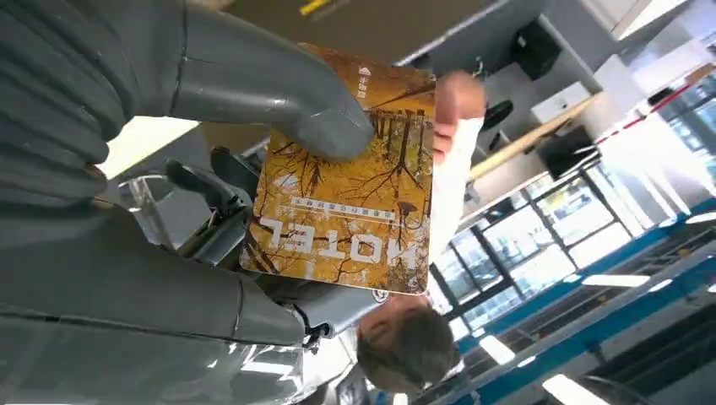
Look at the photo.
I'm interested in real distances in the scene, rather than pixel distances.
measured distance the spot at x=387, y=46 to the spot at x=421, y=18 ... 1.6 inches.
sensor-to-spot at x=421, y=18 distance ... 12.6 inches.
the spot at x=387, y=46 depth estimate ... 12.5 inches.
